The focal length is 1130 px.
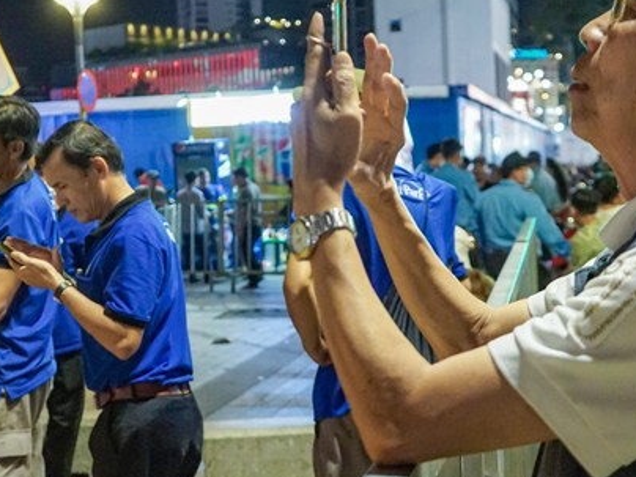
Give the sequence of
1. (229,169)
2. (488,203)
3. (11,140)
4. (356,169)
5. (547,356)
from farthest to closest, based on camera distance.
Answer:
(229,169) > (488,203) > (11,140) > (356,169) > (547,356)

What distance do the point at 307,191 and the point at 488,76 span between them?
5827cm

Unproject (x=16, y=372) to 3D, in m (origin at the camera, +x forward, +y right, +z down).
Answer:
(4.91, -1.31, 0.58)

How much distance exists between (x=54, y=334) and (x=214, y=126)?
62.0ft

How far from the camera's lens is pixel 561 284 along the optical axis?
7.07 ft

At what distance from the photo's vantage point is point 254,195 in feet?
56.9

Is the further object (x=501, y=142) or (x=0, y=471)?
(x=501, y=142)

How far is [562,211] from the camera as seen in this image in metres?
16.4

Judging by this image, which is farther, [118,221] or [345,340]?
[118,221]

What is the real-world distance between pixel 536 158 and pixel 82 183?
13.1m

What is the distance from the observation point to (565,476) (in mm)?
1582

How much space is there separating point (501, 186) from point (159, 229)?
25.1ft

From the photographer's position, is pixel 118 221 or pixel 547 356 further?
pixel 118 221

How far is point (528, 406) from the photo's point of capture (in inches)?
58.5

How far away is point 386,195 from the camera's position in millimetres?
2259

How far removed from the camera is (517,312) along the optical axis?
2.24m

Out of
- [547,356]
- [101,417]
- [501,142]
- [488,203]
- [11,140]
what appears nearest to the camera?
[547,356]

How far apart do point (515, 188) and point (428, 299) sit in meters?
9.41

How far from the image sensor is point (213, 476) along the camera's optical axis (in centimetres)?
715

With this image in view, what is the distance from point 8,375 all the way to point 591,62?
142 inches

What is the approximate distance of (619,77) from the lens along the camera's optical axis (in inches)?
69.5

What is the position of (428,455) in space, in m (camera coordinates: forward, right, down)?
(1.59, 0.16, 0.31)

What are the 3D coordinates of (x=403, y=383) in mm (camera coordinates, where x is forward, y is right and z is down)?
(1579, 119, 202)
